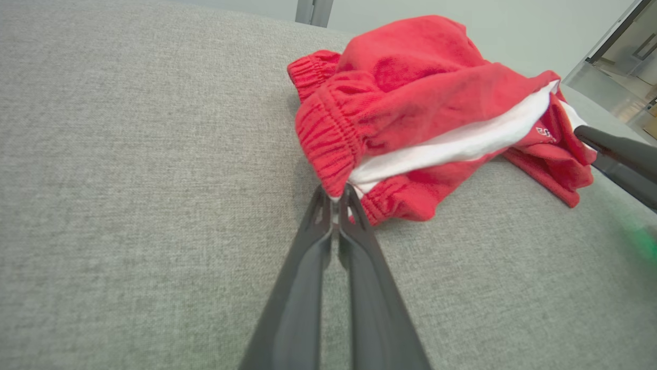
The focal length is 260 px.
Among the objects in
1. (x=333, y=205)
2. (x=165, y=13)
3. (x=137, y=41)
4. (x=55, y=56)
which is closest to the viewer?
(x=333, y=205)

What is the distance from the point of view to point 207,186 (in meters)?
0.118

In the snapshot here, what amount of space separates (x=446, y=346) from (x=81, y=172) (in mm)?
170

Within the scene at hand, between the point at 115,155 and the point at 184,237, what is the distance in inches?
2.10

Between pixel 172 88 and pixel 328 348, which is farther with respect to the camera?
pixel 172 88

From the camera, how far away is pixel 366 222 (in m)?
0.084

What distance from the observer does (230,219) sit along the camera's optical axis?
11.2cm

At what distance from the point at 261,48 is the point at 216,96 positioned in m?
0.082

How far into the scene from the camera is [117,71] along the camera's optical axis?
14.7cm

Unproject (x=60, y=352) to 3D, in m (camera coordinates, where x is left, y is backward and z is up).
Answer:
(0.081, -0.073, -0.051)

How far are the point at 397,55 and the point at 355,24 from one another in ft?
1.847

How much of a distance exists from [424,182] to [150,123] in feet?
0.462

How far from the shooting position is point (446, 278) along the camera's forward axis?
0.410 ft

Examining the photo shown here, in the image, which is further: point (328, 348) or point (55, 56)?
point (55, 56)

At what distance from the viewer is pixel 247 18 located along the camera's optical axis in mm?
248

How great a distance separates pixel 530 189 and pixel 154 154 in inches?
9.37

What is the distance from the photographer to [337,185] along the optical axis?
9.0 centimetres

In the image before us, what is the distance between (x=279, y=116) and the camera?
6.28 inches

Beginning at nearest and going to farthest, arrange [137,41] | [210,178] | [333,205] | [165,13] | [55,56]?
[333,205] → [210,178] → [55,56] → [137,41] → [165,13]

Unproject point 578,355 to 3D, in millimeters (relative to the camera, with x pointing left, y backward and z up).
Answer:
(-123, -122, -84)

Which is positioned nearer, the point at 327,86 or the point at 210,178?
the point at 327,86

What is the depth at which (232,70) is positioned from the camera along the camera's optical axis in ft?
0.583

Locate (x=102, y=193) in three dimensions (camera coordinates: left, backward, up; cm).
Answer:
(9.3, -10.3, -0.3)
